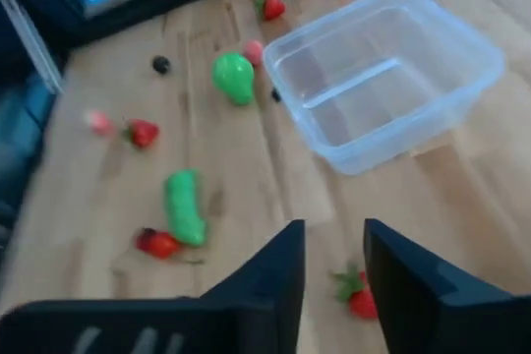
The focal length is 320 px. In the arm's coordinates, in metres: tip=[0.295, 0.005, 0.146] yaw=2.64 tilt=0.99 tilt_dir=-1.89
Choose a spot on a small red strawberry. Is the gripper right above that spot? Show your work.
Small red strawberry: pixel (359, 297)
Spot straight below the gripper: (381, 322)
Gap right in the image ≈ -0.013 m
Gap up in the image ≈ 0.016 m
Image right, in the arm's axes = (cos(yaw), sin(yaw)) = (cos(2.64), sin(2.64)) = (-0.877, 0.481)
Image up, in the arm's axes = (-sin(yaw), cos(yaw)) = (-0.481, -0.877)
Move = gap right * image right + gap up * image up = -0.013 * (-0.877, 0.481) + 0.016 * (-0.481, -0.877) = (0.004, -0.020) m
Goal = tip + move = (0.295, 0.005) + (0.004, -0.020) = (0.299, -0.015) m
Length of the move = sqrt(0.004^2 + (-0.020)^2) = 0.02040 m
Lined up (within 0.02 m)? 0.02040 >= 0.02, so no
